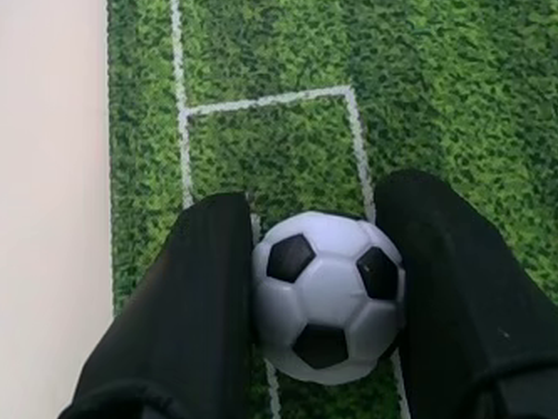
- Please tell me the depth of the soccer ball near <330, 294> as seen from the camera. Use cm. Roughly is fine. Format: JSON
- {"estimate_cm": 8}
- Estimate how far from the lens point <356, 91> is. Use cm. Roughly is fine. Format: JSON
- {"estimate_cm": 11}
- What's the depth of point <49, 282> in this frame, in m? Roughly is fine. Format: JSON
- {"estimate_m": 0.11}
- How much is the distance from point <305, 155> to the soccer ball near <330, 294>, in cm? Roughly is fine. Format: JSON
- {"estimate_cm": 4}
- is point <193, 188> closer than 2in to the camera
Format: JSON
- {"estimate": false}
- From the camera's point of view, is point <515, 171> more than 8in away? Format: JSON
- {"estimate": false}
